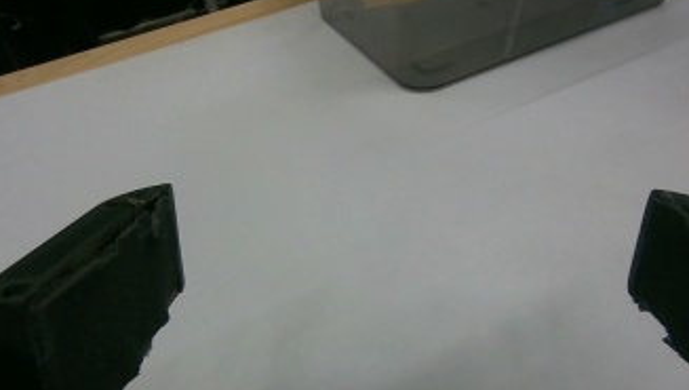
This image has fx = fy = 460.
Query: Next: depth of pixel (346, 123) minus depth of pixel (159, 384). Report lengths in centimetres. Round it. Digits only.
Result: 10
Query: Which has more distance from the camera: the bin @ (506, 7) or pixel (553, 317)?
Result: bin @ (506, 7)
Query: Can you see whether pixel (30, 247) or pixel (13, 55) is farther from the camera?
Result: pixel (13, 55)
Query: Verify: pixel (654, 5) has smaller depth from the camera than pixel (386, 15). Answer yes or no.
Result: No.
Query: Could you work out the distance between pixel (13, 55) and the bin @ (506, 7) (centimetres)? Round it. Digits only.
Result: 130
